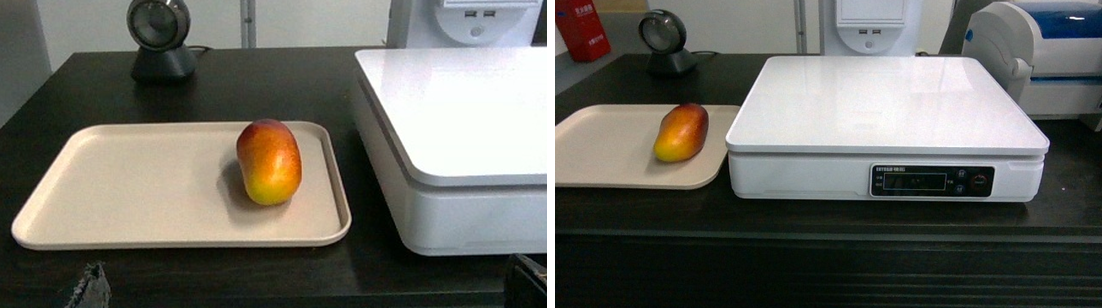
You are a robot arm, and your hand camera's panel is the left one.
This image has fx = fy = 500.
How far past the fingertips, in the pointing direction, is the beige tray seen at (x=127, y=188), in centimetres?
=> 34.5 cm.
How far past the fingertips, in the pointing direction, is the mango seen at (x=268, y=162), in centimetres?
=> 31.0 cm.
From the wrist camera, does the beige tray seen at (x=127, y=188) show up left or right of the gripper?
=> Left.
